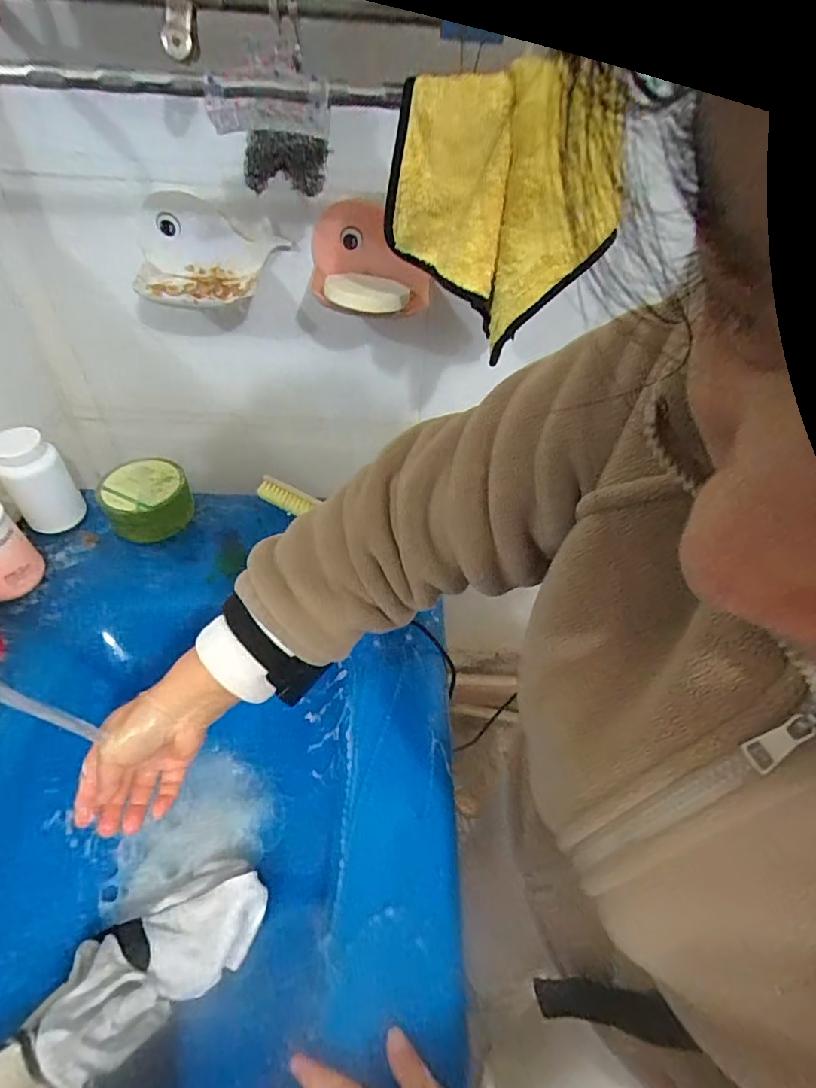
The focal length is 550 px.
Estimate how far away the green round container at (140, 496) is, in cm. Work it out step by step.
Opposite edges: (98, 499), (194, 499)
Actual size ≈ 11.8 cm
Apparent size = 194 - 98 = 96 px
Distance = focal length * actual size / apparent size = 550 * 11.8 / 96 = 67.6 cm
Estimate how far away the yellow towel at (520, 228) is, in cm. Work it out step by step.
Opposite edges: (493, 72), (493, 366)
Actual size ≈ 22.8 cm
Apparent size = 366 - 72 = 294 px
Distance = focal length * actual size / apparent size = 550 * 22.8 / 294 = 42.7 cm
